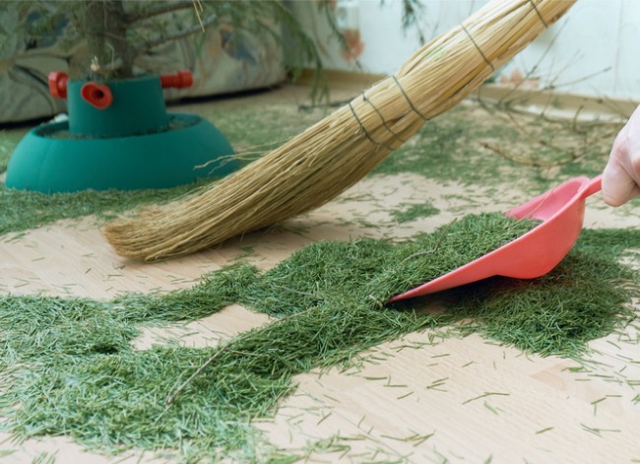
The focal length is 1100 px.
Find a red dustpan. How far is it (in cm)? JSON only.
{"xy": [529, 244], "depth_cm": 110.3}
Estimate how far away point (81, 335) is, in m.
1.08
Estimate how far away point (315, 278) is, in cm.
119.1
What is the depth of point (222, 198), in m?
1.32
